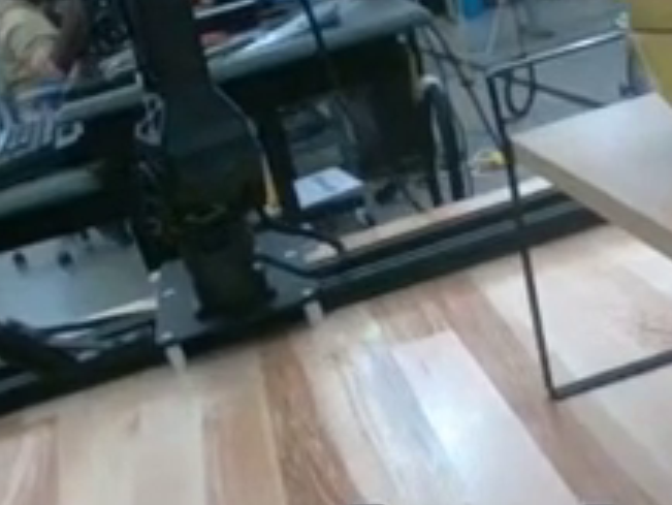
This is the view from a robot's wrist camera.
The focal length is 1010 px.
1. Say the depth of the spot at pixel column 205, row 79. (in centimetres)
Its depth is about 70.0 centimetres.
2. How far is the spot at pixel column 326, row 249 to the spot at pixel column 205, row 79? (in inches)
My estimate is 8.1 inches.
